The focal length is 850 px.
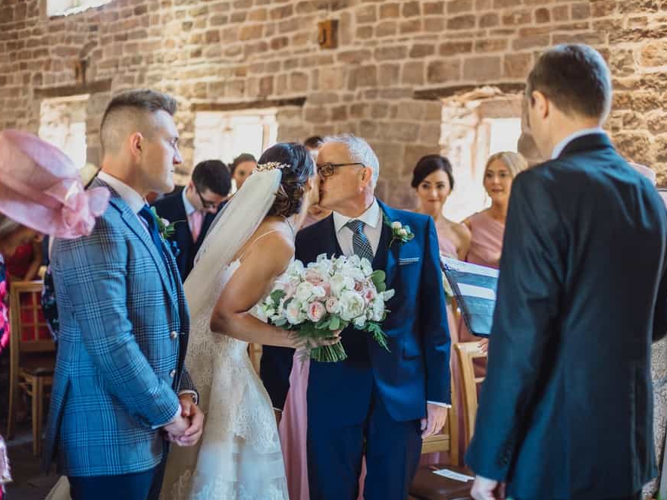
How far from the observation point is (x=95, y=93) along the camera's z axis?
38.0ft

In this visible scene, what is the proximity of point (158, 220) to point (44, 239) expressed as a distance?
3815 mm

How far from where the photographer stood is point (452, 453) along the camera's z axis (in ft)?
12.8

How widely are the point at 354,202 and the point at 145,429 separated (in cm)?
125

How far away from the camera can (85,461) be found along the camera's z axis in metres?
2.40

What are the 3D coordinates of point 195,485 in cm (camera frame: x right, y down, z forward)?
(-47, 80, 289)

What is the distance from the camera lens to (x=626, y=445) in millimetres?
1971

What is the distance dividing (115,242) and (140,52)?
358 inches

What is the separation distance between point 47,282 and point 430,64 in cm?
504

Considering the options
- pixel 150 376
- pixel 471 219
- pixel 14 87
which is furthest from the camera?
pixel 14 87

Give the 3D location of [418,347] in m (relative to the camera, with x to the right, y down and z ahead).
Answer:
(0.32, 0.37, 3.20)

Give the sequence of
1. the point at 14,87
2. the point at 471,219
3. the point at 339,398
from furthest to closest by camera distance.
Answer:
the point at 14,87
the point at 471,219
the point at 339,398

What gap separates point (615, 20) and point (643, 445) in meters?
5.32

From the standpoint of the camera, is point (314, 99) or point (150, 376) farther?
point (314, 99)

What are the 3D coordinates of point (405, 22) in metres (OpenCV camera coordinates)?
(0.69, -2.17, 8.08)

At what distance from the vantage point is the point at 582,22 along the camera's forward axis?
680cm

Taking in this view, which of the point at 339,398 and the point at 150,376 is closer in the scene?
the point at 150,376

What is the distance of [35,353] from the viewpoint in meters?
6.25

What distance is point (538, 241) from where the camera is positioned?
191 centimetres

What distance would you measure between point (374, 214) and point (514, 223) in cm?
133

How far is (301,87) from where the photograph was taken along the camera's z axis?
357 inches

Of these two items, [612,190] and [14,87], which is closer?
[612,190]

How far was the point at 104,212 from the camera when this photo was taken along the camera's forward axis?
238 centimetres
